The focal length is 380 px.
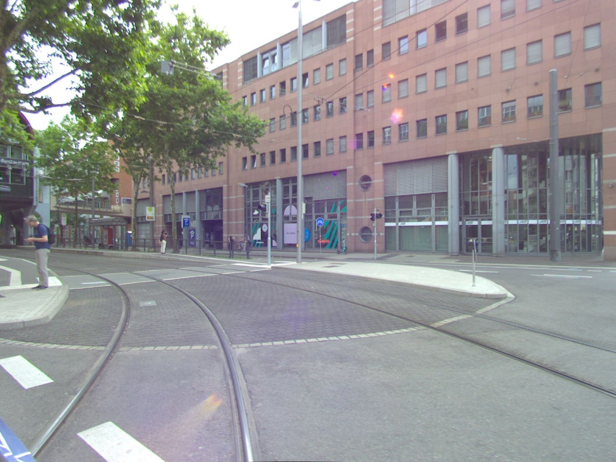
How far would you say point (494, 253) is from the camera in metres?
25.7

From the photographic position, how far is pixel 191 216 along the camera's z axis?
1851 inches

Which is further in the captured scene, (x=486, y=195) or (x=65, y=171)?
(x=65, y=171)

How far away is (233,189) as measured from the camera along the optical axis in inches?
1632

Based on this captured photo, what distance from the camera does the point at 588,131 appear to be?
2157 cm

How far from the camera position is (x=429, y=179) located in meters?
27.5

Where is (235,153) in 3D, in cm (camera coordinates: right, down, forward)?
(-784, -814, 4130)

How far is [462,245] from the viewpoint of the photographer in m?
27.0

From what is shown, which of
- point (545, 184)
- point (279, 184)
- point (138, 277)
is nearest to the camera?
point (138, 277)

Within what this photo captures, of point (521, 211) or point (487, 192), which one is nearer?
point (521, 211)

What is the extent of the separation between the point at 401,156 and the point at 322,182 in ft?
25.4

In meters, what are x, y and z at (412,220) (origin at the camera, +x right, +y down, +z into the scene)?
(7.77, -0.77, 28.84)

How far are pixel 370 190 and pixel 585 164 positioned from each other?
13996 mm

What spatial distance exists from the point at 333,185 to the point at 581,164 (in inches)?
679

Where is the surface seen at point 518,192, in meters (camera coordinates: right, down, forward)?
(13.55, -2.43, 25.15)

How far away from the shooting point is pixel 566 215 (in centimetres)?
2491

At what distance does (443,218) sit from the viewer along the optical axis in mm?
27321

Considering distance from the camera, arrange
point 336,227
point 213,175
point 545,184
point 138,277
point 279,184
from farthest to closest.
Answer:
point 213,175 → point 279,184 → point 336,227 → point 545,184 → point 138,277

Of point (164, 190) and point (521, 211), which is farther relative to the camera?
point (164, 190)

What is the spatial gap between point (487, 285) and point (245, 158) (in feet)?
112

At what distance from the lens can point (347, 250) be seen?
104 feet

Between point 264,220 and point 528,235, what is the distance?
83.7ft

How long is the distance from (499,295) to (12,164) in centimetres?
5071
